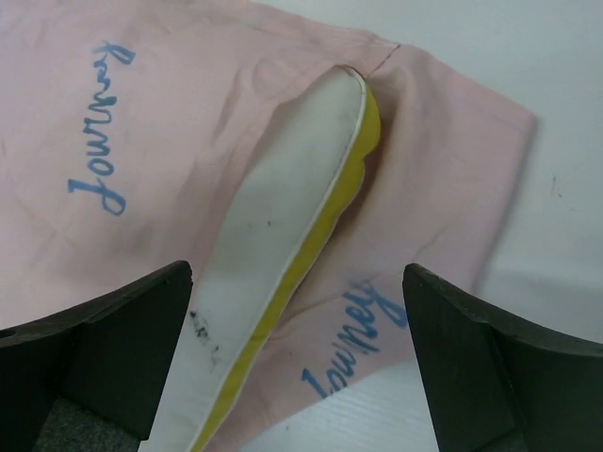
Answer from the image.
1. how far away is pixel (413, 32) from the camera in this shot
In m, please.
0.270 m
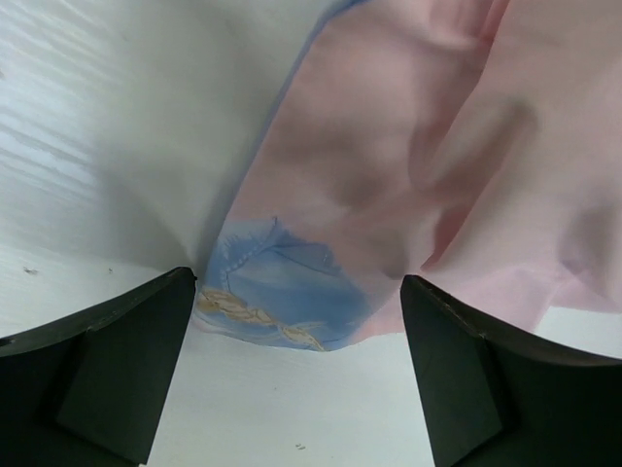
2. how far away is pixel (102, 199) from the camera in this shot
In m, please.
0.129 m
